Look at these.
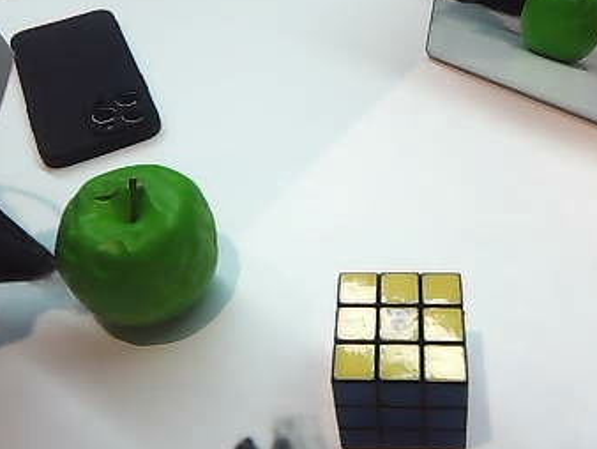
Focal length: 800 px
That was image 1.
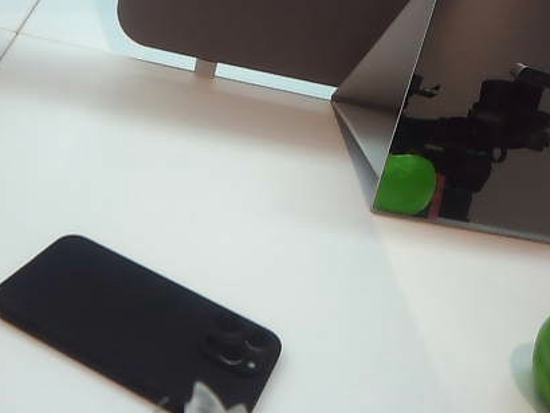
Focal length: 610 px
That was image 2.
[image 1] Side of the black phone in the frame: left.
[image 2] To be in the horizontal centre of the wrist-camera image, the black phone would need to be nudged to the right.
